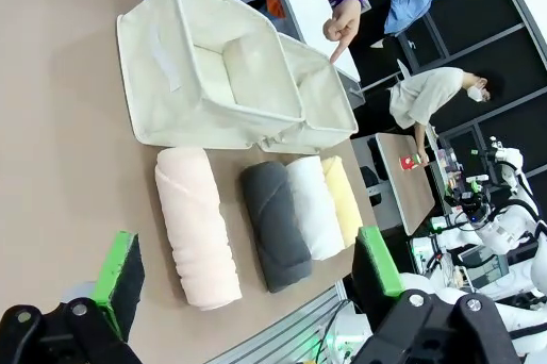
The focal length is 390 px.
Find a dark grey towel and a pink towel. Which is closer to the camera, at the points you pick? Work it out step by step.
Dark grey towel: pixel (282, 249), depth ≈ 60.5 cm
Pink towel: pixel (185, 182), depth ≈ 48.9 cm
Comparison: 48.9 < 60.5
Closer to the camera: pink towel
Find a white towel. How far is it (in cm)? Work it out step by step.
Pixel: (313, 201)
Edge pixels: (301, 158), (328, 257)
Span in pixels = √((328 − 301)² + (257 − 158)²) = 103 px
True span ≈ 20.6 cm
Distance from the camera = focal length × true span ÷ span in pixels = 390 × 20.6 ÷ 103 = 78.0 cm
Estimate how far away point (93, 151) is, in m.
0.46
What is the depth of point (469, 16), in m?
4.15
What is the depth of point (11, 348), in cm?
7.3
